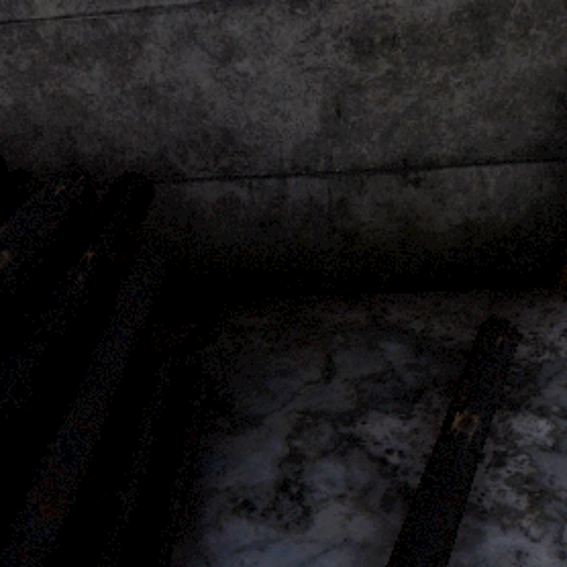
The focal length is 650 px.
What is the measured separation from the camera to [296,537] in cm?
373

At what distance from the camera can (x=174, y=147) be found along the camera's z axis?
222 inches

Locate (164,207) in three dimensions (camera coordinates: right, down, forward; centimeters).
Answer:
(-106, -64, 591)

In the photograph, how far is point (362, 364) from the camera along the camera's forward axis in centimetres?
521

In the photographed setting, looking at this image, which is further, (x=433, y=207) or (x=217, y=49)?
(x=433, y=207)

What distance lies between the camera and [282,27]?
203 inches

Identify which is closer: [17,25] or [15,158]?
[17,25]

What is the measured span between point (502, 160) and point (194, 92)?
2543 mm

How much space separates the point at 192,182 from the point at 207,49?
3.51ft

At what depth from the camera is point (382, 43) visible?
203 inches

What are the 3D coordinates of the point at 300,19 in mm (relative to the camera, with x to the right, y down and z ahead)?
(126, -1911, 5112)

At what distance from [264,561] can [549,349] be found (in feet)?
9.60

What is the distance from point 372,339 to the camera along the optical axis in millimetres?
5501

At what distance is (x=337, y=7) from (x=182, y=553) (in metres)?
3.96

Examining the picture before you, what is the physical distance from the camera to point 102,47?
17.4ft

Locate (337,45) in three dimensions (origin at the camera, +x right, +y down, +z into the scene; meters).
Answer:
(0.40, -1.75, 5.18)

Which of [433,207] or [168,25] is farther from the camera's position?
[433,207]

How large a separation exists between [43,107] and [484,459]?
4405mm

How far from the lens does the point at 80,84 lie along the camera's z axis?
17.9 ft

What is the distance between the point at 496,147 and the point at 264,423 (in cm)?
290

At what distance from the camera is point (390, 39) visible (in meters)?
5.13
